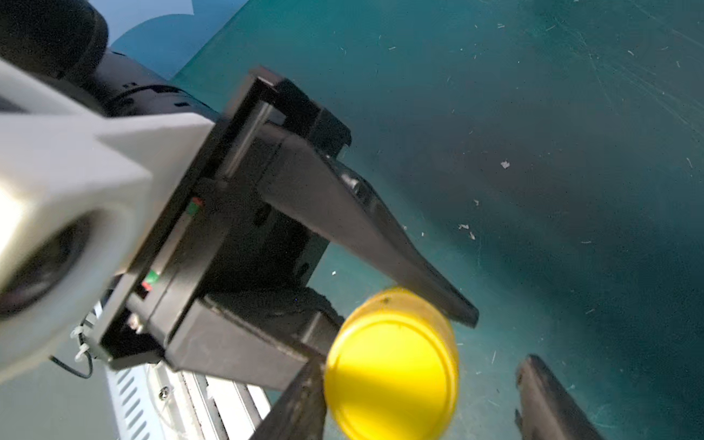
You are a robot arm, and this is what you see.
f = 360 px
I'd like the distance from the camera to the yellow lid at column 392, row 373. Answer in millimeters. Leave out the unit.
89

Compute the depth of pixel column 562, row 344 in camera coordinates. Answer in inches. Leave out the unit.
9

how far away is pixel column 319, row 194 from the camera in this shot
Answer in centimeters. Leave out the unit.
12

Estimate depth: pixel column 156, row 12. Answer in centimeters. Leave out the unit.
55

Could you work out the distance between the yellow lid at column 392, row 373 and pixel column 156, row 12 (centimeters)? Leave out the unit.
63

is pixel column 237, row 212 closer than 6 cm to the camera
no

